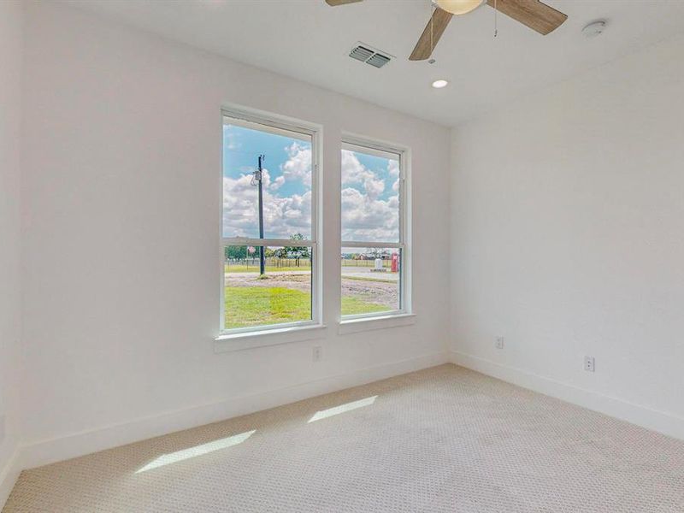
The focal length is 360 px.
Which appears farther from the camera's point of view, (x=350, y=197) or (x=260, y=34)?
(x=350, y=197)

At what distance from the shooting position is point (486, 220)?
3703 millimetres

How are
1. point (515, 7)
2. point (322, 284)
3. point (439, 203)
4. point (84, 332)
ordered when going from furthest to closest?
point (439, 203) → point (322, 284) → point (84, 332) → point (515, 7)

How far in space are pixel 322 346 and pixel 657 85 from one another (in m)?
3.18

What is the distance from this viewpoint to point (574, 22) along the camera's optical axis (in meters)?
2.23

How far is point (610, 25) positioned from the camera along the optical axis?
7.39 feet

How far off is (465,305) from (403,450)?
2.07 m

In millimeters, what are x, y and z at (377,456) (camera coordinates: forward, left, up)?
(2157, -216, -1212)

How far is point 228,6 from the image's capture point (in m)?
2.13

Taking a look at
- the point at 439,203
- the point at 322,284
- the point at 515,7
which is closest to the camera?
the point at 515,7

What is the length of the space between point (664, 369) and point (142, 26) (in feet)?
13.8

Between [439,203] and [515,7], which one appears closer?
[515,7]

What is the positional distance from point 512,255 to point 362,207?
5.07ft

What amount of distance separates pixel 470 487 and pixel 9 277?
2.66 metres

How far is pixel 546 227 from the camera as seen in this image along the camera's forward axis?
125 inches

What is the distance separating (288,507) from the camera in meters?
1.73

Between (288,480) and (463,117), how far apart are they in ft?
11.9

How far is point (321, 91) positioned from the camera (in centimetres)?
314

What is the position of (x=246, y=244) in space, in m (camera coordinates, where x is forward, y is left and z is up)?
(2.88, 0.77, 0.09)

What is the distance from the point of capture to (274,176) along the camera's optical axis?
9.96ft

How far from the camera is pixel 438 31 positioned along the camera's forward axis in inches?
72.3

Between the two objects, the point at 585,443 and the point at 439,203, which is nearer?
the point at 585,443

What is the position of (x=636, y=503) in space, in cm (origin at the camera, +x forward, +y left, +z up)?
(174, -145, -121)
